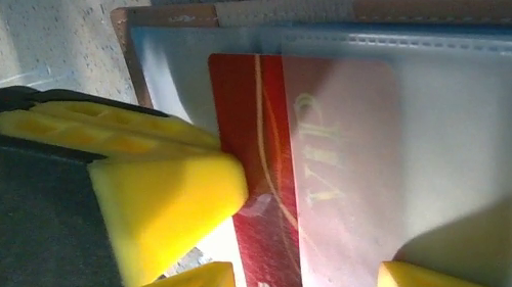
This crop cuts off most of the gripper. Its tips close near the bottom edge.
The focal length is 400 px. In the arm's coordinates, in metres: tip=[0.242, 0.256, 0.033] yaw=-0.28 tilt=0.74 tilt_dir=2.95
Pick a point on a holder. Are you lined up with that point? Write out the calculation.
Holder: at (431, 8)
Spot straight below the gripper: (337, 252)
Gap right in the picture ~ 0.010 m
Gap up in the picture ~ 0.060 m
Picture right, in the arm's axes = (cos(yaw), sin(yaw)) = (cos(-0.28), sin(-0.28)) = (0.961, -0.276)
Picture up, in the arm's axes = (-sin(yaw), cos(yaw)) = (0.276, 0.961)
Move = gap right * picture right + gap up * picture up = 0.010 * (0.961, -0.276) + 0.060 * (0.276, 0.961) = (0.026, 0.055) m
New position = tip + move = (0.242, 0.256) + (0.026, 0.055) = (0.268, 0.311) m
Distance to move = sqrt(0.026**2 + 0.055**2) = 0.061 m
Lined up (within 0.02 m)? 0.061 >= 0.02, so no
